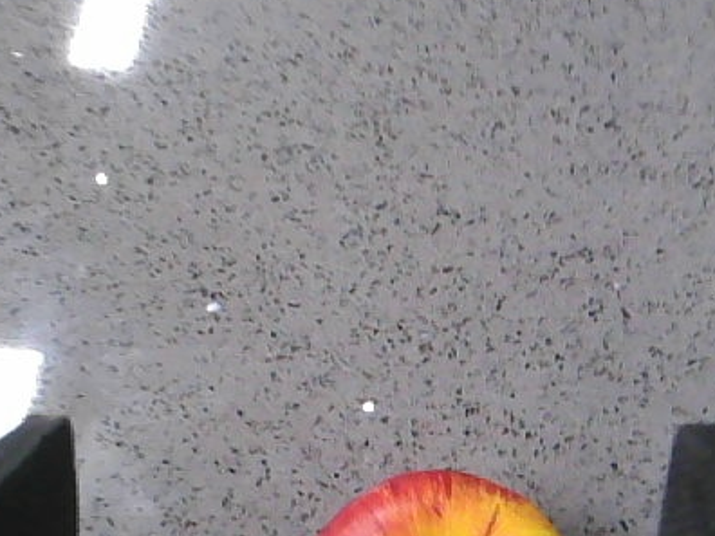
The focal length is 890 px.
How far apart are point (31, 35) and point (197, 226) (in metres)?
0.115

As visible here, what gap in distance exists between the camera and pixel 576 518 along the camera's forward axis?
0.269 m

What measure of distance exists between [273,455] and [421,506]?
3.14 inches

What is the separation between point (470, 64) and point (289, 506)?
0.179 meters

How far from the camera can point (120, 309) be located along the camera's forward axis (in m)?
0.307

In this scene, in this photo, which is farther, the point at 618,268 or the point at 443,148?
the point at 443,148

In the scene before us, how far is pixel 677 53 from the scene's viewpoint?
13.43 inches

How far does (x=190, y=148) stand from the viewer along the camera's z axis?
0.334 m

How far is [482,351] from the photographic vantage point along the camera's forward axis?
0.963ft

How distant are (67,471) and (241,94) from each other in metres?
0.249

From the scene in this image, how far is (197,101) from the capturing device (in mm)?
343

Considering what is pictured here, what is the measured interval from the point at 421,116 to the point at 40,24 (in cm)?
15.9

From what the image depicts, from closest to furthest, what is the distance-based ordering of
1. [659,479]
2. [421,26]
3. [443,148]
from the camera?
[659,479], [443,148], [421,26]

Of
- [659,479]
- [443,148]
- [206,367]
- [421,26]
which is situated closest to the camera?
[659,479]

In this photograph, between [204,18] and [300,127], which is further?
[204,18]

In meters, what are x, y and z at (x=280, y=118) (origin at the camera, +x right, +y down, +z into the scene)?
(-0.029, -0.057, 0.337)

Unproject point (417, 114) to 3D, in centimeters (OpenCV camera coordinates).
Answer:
(2.3, -5.8, 33.5)

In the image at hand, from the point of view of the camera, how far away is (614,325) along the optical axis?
0.967ft

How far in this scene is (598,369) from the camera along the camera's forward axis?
0.289 meters

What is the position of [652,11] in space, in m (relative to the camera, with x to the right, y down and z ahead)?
(0.116, -0.101, 0.350)

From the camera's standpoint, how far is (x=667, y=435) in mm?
279

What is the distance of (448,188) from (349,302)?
57mm
